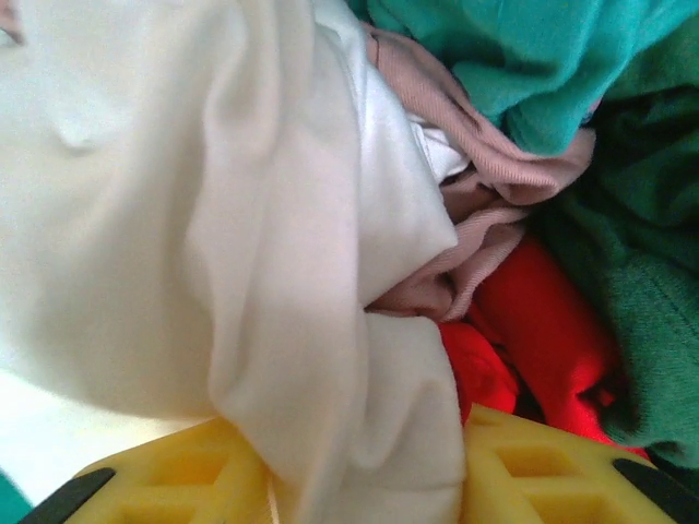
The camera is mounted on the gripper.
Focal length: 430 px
Query: In this picture, how far from the camera is point (127, 484)? Measure in inches. Answer in JSON.
Result: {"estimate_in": 2.4}
Query: Guess how far point (498, 449) is from the lens. Measure in inches. Answer in JSON.
Result: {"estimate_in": 2.7}
Query: Depth estimate for point (585, 465), please. Measure in inches. Answer in JSON.
Result: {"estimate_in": 2.5}
Query: How much distance separates the camera from point (259, 507)? Measure in inches. Answer in JSON.
Result: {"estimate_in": 2.7}
